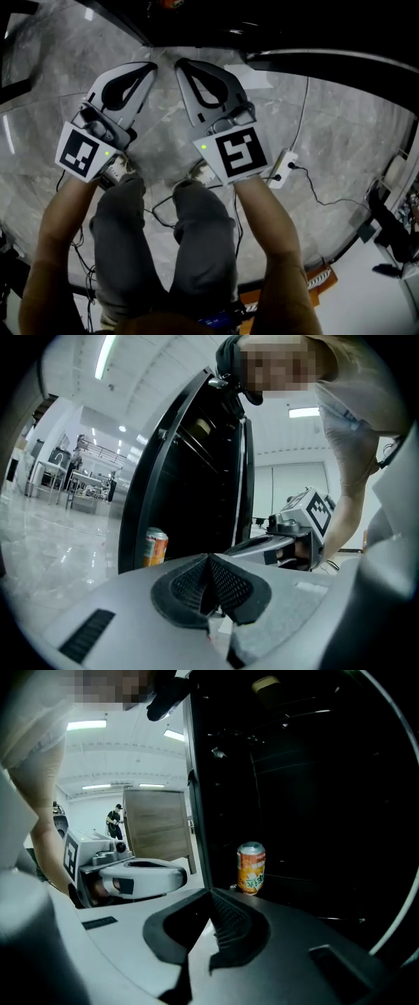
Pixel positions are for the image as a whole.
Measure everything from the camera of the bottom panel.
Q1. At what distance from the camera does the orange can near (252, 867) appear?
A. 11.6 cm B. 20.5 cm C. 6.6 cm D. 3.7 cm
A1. B

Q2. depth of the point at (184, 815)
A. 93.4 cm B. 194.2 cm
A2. A

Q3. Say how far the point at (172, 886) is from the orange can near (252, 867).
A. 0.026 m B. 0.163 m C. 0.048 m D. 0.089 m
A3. B

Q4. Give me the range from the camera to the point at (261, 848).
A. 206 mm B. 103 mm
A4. A

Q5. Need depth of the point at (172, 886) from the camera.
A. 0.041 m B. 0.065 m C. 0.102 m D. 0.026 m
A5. C

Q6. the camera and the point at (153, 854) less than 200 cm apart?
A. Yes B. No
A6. A

